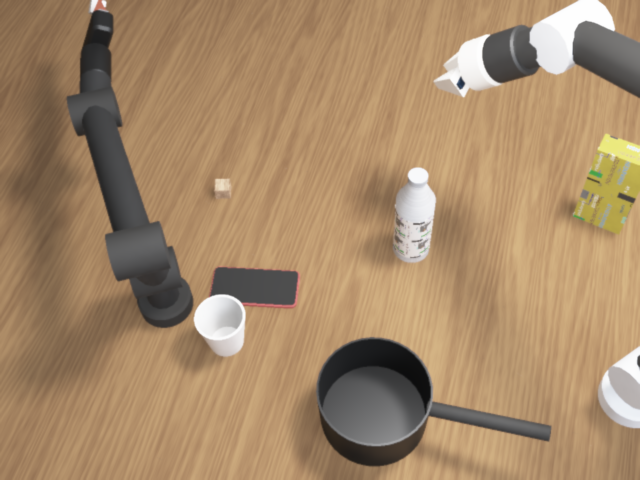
**Question:** Range to the cube seen at [222, 188], in cm? Roughly is fine.
**Answer:** 149 cm

**Question:** Under 64 cm from the camera, the bottle seen at [413, 218]?
**Answer:** No

**Question:** Tell me: the point at [120, 231] or the point at [61, 110], which is nearer the camera?
**Answer:** The point at [120, 231]

**Question:** For this image, determine the depth of the point at [97, 103]. [cm] Roughly is fine.
**Answer:** 134 cm

**Question:** Of the point at [518, 36] and the cup seen at [221, 323], is the latter farther from the camera?
**Answer:** Yes

**Question:** Need depth of the pot seen at [390, 403] from the camera. [cm] Roughly is fine.
**Answer:** 127 cm

